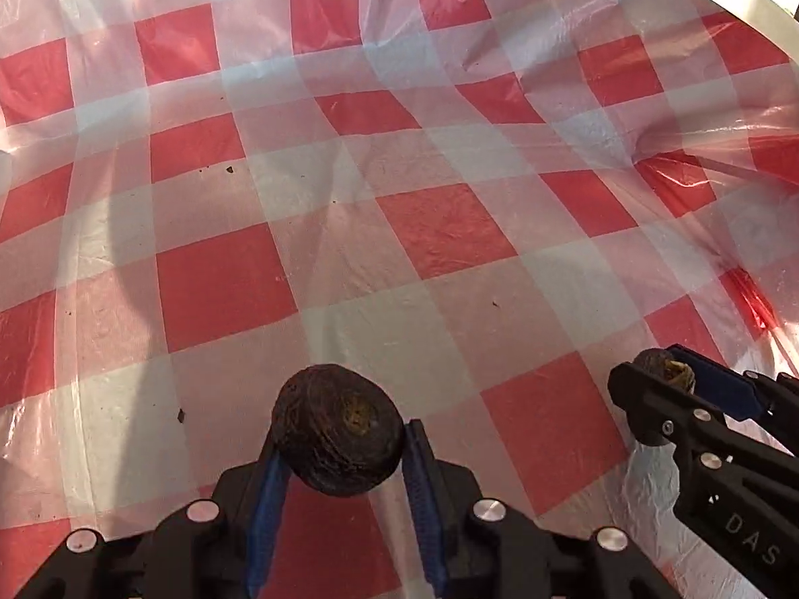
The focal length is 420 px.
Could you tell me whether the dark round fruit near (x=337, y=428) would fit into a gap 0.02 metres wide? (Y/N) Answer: N
